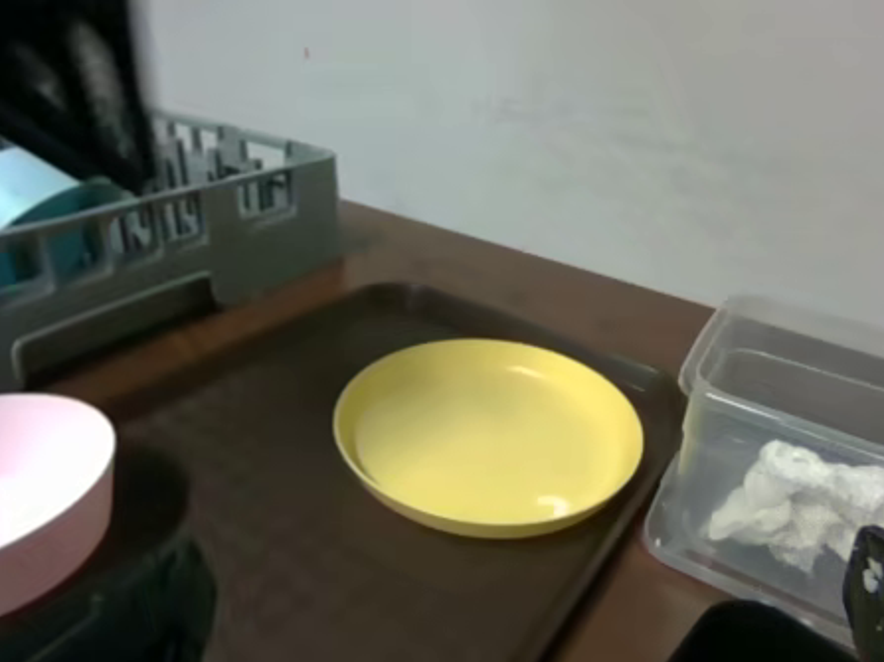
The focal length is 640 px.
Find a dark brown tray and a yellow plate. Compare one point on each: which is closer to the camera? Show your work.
Dark brown tray: at (392, 615), depth: about 28.5 cm
Yellow plate: at (489, 435), depth: about 39.9 cm
Depths: 28.5 < 39.9
Answer: dark brown tray
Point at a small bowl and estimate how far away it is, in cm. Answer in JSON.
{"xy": [0, 471], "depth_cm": 31.8}
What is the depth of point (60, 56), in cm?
21.8
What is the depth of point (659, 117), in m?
0.57
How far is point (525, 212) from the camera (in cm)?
67.6
